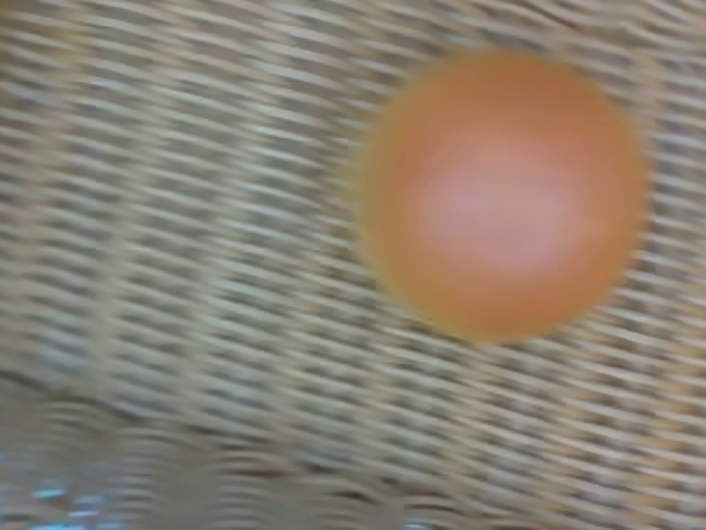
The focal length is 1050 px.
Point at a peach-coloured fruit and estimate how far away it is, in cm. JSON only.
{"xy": [500, 195], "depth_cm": 23.2}
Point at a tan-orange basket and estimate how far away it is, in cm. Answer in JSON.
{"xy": [103, 317], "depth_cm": 27.1}
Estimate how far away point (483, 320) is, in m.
0.245
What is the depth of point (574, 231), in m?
0.234
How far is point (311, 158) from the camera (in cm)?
27.1
